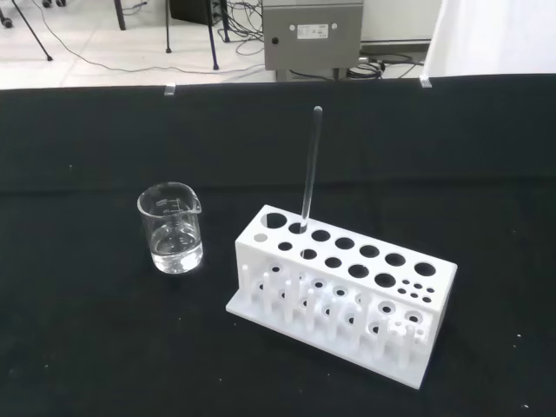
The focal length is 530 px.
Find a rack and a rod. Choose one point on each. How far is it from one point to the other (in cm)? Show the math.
Rack: pixel (347, 296), depth ≈ 55.2 cm
Rod: pixel (310, 166), depth ≈ 53.5 cm
Gap across the image ≈ 14.0 cm
Depth gap = 55.2 - 53.5 = 1.7 cm
Total distance = √(gap across the image² + depth gap²) = √(14.0² + 1.7²) = 14.1 cm
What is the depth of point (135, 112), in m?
0.975
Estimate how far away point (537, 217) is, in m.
0.738
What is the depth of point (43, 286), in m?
0.655
